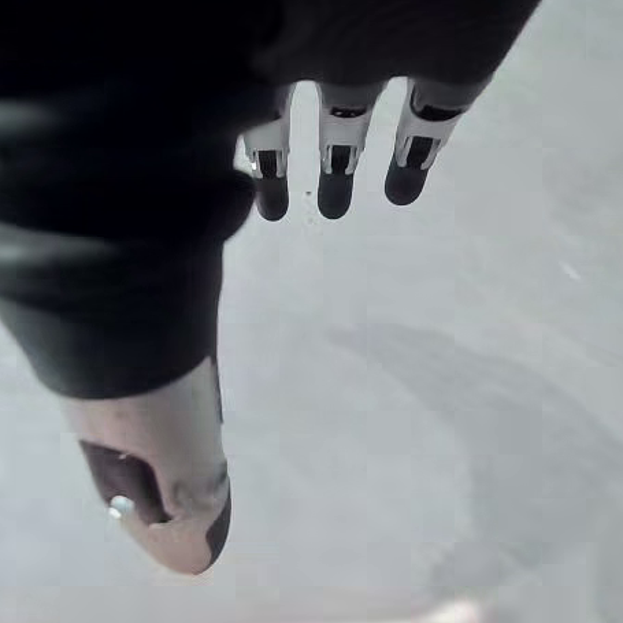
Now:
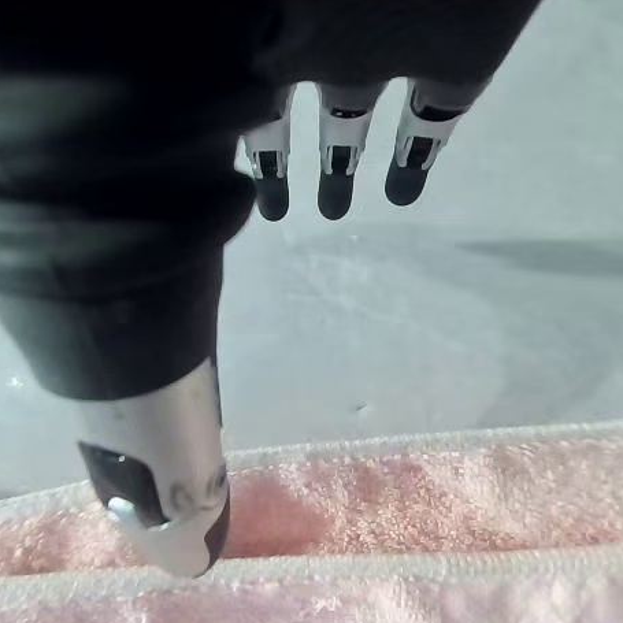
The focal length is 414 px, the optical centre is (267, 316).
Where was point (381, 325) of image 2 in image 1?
hidden
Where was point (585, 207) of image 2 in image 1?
[401, 364]
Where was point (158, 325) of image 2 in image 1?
on the gripper
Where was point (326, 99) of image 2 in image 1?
on the gripper
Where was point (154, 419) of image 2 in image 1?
on the gripper
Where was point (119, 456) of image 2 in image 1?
on the gripper
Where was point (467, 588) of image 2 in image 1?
out of view
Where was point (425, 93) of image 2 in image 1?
on the gripper
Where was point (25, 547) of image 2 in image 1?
out of view
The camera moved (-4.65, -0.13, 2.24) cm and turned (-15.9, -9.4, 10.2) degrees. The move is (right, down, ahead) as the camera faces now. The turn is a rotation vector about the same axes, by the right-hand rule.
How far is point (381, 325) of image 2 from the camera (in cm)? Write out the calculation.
Match in image 1: hidden, so can't triangulate
Depth by eye ≈ 20.5 cm
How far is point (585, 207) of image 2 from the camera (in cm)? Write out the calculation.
Match in image 1: (401, 364)
Lens distortion: small
With the camera's turn undone = (401, 364) rotated by (15.9, 9.4, -10.2) degrees = (480, 215)
Shift in x = 480 - 585 = -105 px
Pixels from centre = 480 - 267 = 213 px
Depth = (focal length · move right - pixels from centre · move ahead) / shift = (414 · (-4.65) - 213 · 2.24) / (-105) = (-1925.1 - 477.12) / (-105) = -2402.22 / (-105) = 22.9 cm
